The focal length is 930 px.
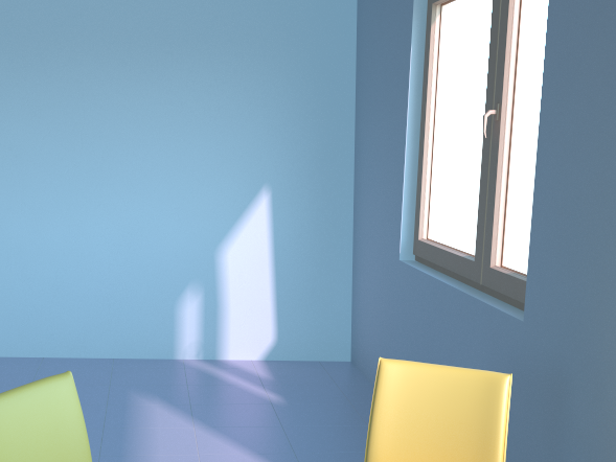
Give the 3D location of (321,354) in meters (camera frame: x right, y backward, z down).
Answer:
(0.08, -5.32, 0.72)

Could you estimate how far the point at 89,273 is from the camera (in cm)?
512

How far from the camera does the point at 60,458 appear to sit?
204 centimetres

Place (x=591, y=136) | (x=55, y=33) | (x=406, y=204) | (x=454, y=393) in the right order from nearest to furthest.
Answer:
(x=454, y=393) → (x=591, y=136) → (x=406, y=204) → (x=55, y=33)

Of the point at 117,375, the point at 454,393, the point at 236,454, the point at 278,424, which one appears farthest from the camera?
the point at 117,375

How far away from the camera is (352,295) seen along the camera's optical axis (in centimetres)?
533

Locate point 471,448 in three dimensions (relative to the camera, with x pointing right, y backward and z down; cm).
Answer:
(41, -228, 54)

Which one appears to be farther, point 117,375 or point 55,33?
point 55,33

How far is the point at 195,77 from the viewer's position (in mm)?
5241

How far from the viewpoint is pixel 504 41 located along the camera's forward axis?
3.32 m

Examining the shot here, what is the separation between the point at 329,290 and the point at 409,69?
153 cm

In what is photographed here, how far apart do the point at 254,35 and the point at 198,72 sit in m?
0.39

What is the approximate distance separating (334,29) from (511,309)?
8.90 feet

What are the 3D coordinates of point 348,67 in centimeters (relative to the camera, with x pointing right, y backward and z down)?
(23, -539, -93)

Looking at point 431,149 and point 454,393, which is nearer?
point 454,393

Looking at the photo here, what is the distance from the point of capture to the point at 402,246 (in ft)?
14.4

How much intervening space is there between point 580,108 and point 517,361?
33.2 inches

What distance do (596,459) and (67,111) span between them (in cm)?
362

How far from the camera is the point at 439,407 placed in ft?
7.65

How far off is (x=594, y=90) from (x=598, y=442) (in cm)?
94

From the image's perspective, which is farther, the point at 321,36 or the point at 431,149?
the point at 321,36

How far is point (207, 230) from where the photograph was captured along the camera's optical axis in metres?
5.22

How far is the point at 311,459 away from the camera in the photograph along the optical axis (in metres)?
3.65
